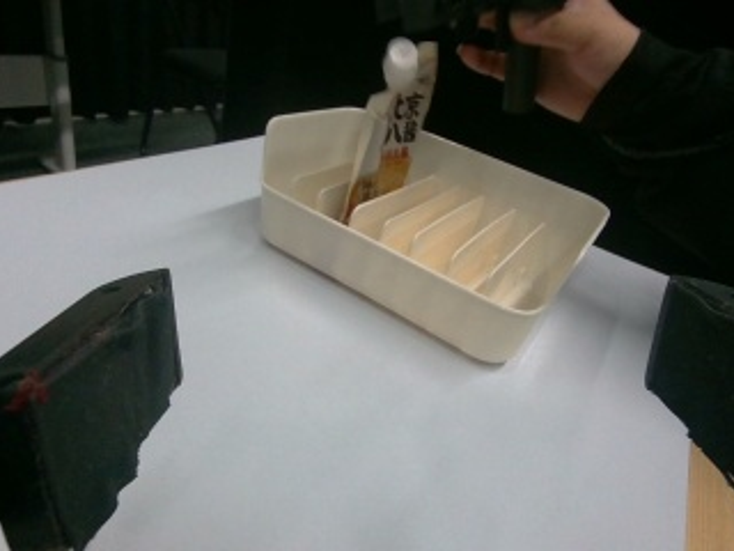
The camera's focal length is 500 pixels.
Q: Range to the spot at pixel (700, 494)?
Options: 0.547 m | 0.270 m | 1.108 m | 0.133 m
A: 0.270 m
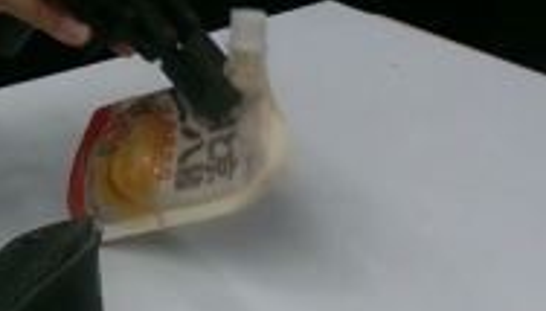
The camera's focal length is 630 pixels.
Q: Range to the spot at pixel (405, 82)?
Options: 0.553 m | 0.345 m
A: 0.553 m
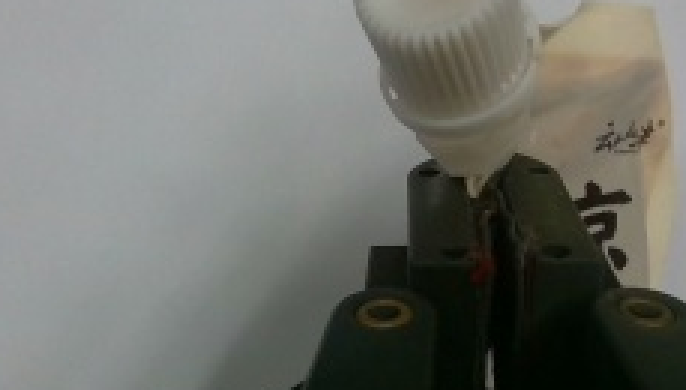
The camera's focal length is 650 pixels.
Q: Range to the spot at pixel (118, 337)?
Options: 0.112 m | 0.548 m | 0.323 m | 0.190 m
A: 0.190 m
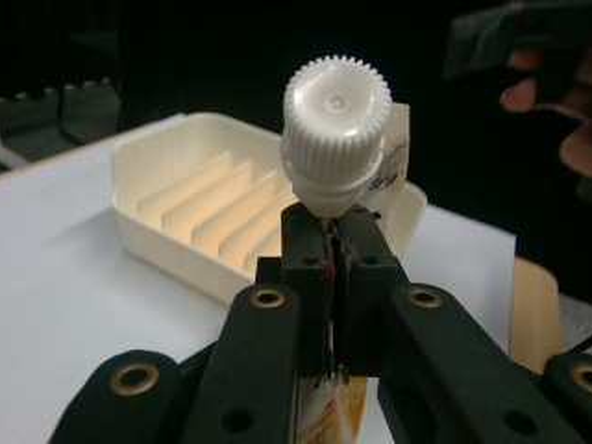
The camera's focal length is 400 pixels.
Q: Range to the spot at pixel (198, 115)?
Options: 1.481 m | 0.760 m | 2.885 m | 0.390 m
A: 0.390 m
